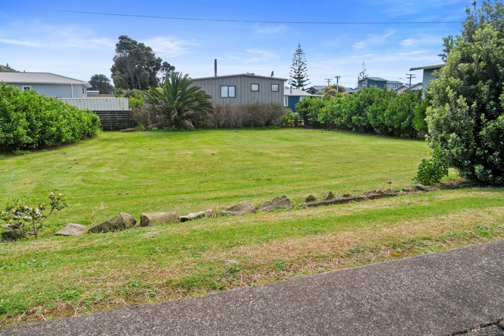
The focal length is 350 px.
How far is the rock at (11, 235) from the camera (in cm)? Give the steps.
Opposite edges: (1, 236), (25, 236)
Actual size ≈ 29.0 cm
Size in the image = 25 − 1 = 24 px
Distance = focal length × actual size / size in the image = 350 × 29.0 / 24 = 422.9 cm
